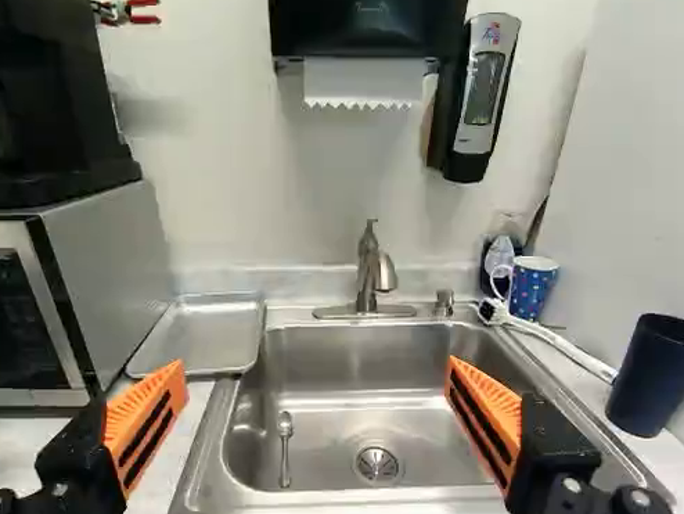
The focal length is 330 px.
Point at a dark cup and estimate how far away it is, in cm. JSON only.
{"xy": [661, 378], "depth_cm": 43.9}
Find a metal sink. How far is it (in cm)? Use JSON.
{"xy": [413, 510], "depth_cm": 39.8}
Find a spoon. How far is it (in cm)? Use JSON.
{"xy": [285, 452], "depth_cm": 69.7}
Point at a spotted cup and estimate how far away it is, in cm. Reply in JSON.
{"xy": [531, 288], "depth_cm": 73.4}
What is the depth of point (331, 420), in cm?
78.6
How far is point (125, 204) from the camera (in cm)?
61.4
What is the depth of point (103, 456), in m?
0.113
